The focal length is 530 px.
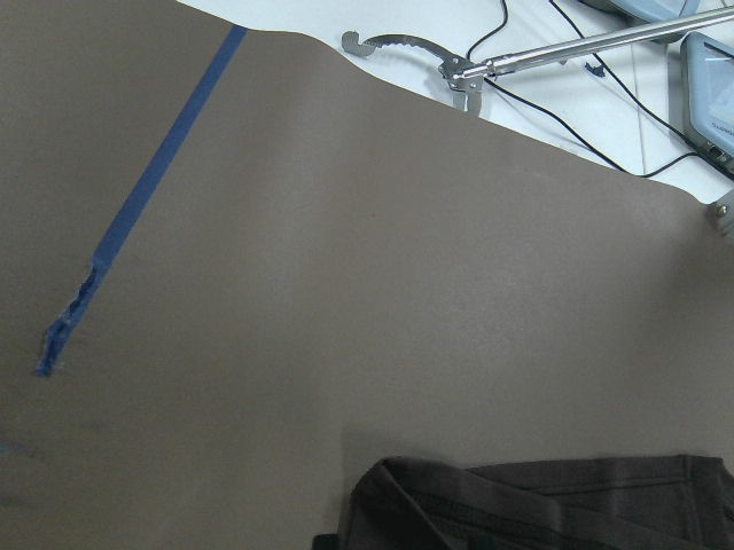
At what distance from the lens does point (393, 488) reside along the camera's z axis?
9.41 inches

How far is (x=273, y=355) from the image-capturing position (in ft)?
0.842

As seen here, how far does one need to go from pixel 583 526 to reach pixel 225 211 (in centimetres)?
24.0

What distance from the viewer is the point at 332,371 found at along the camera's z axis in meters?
0.261

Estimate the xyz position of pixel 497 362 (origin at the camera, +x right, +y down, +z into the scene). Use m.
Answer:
(0.070, 0.046, 0.289)

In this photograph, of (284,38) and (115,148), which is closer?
(115,148)

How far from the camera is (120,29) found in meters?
0.331

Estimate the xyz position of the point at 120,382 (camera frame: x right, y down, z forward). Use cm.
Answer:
(-10.7, 4.5, 23.2)

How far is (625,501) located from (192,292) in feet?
0.790

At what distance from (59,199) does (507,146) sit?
0.925 ft

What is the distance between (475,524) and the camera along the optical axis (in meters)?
0.242

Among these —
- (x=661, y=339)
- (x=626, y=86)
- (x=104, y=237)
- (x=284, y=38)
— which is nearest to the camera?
(x=104, y=237)

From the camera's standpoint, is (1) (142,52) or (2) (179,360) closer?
(2) (179,360)

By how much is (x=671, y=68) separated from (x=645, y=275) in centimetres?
49.9

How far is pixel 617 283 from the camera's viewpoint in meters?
0.342

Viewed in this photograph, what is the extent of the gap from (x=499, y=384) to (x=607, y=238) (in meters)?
0.145

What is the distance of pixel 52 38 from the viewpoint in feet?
1.026

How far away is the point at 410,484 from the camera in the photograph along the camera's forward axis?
0.243 meters

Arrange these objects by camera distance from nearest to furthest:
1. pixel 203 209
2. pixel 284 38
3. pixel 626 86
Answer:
pixel 203 209 < pixel 284 38 < pixel 626 86

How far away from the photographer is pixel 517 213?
0.348m

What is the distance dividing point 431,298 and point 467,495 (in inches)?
4.07

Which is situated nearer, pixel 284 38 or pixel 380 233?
pixel 380 233

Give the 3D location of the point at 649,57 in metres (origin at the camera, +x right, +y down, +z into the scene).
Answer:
(0.374, -0.292, 0.704)
